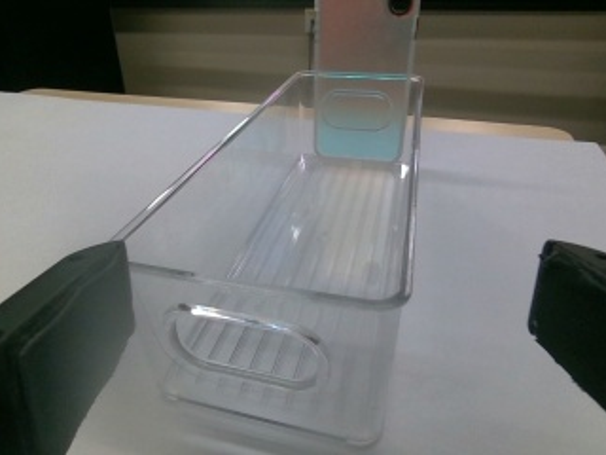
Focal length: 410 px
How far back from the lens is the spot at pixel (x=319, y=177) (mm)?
I'd estimate 333 mm.
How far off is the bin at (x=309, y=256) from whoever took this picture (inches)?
Roughly 9.8 in from the viewpoint.
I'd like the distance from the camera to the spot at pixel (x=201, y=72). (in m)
I'd say 1.597 m.
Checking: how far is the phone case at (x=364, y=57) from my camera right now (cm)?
About 31.1 cm from the camera.
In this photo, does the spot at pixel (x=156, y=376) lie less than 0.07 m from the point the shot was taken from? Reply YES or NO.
NO
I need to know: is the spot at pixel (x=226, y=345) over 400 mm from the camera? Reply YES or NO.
NO
